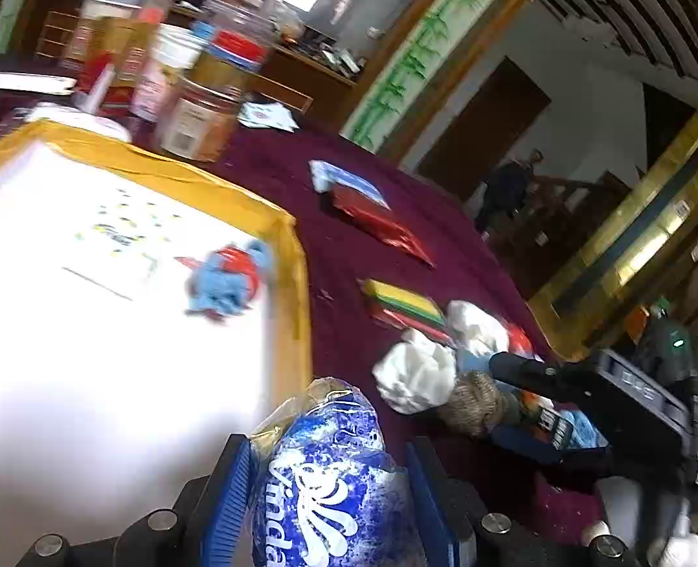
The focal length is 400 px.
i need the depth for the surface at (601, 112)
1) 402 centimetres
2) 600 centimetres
1)
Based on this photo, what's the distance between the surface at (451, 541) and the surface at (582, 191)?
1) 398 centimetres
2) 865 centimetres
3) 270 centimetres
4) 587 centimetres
1)
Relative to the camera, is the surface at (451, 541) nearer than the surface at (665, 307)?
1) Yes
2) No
1)
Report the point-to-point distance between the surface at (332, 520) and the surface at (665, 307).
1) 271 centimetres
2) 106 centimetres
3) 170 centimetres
1)
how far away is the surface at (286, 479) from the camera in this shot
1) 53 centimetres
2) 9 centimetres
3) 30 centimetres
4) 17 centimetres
2)
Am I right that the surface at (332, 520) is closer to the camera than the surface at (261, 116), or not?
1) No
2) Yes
2)
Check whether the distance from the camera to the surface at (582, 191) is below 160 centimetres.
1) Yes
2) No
2)
